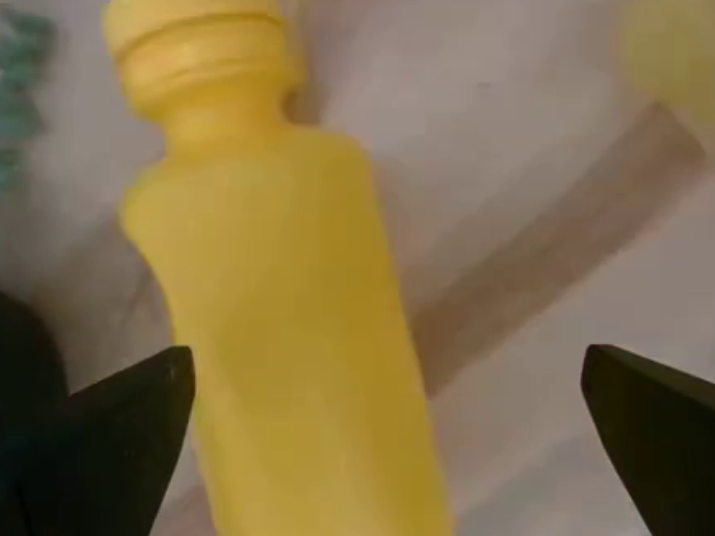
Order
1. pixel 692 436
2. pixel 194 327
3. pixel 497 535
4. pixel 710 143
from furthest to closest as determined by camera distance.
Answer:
pixel 497 535
pixel 710 143
pixel 194 327
pixel 692 436

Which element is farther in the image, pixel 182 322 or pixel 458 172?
pixel 458 172

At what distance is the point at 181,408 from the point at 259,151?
0.211ft

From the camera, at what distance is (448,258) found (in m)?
0.19

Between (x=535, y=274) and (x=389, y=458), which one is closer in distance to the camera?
(x=389, y=458)

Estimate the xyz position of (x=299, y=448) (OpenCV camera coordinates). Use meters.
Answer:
(-0.015, 0.047, 0.138)

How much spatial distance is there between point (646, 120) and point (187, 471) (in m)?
0.21

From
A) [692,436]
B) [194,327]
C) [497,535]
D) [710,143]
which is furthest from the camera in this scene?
[497,535]

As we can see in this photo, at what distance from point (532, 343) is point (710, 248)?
0.217 feet

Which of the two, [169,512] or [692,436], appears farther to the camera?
[169,512]

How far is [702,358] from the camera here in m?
0.18

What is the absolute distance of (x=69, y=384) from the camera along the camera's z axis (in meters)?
0.21

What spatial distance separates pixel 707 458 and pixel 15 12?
0.754 ft

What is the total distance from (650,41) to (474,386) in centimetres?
12.7

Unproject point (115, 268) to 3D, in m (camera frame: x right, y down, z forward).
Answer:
(-0.091, 0.000, 0.197)

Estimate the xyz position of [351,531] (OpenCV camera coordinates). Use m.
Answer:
(-0.002, 0.070, 0.139)

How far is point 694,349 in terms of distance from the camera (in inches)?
7.21

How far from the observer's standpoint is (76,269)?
0.650 feet

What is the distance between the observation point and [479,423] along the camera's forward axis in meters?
0.19

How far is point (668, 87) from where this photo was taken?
17.1 centimetres

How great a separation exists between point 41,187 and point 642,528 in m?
0.26

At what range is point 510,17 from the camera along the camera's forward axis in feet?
0.56

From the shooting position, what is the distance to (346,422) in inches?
5.46
